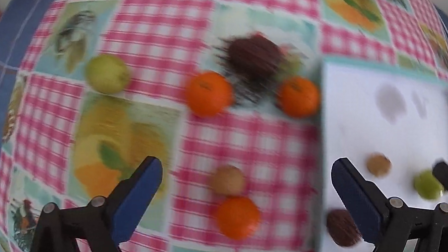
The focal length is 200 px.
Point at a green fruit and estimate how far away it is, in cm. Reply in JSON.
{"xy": [107, 74], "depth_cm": 14.5}
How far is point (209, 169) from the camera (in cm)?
16.3
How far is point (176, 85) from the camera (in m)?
0.18
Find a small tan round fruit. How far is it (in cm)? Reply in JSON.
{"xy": [227, 181], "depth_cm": 14.1}
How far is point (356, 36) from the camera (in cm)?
21.9
